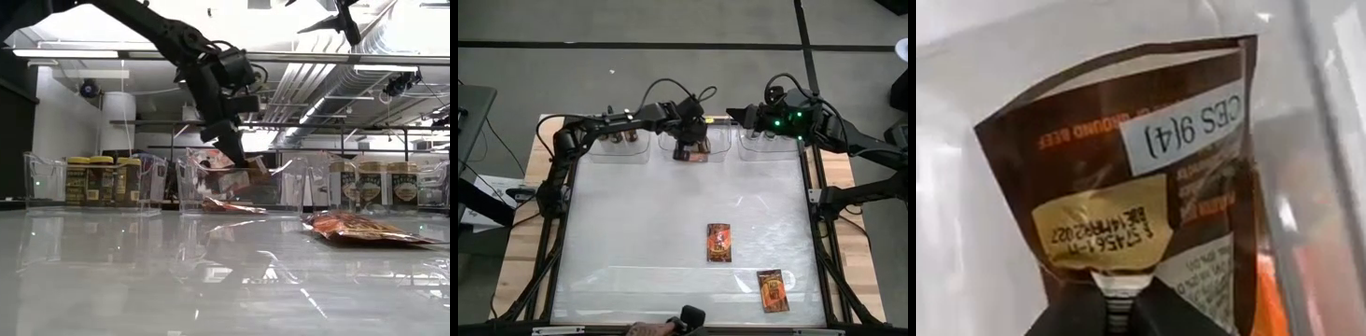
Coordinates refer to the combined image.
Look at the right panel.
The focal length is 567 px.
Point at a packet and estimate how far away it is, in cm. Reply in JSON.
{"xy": [1138, 197], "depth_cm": 9.7}
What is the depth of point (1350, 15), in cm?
18.3
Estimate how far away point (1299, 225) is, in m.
0.183
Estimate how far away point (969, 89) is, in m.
0.225
